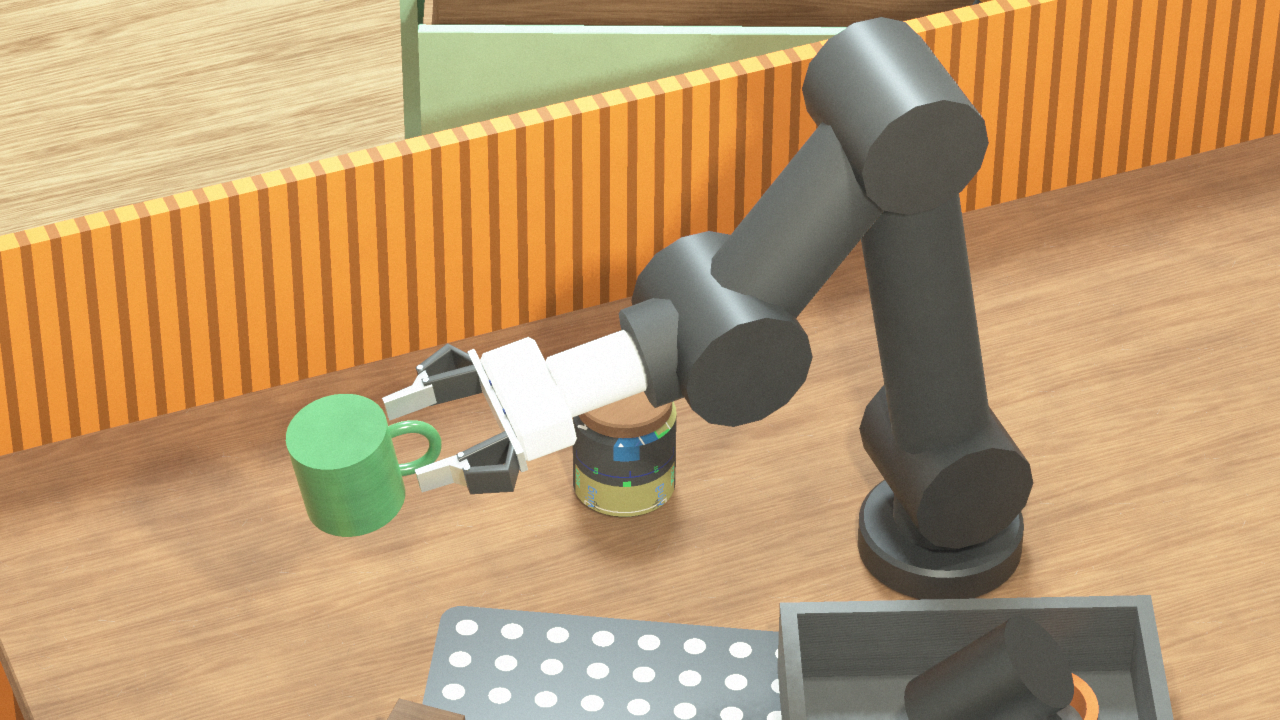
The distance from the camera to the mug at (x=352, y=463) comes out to 3.28 m.
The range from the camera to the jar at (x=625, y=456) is 3.63 m.
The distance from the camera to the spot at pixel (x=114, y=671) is 3.53 m.
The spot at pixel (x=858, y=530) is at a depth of 3.64 m.
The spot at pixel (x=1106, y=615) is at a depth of 3.50 m.
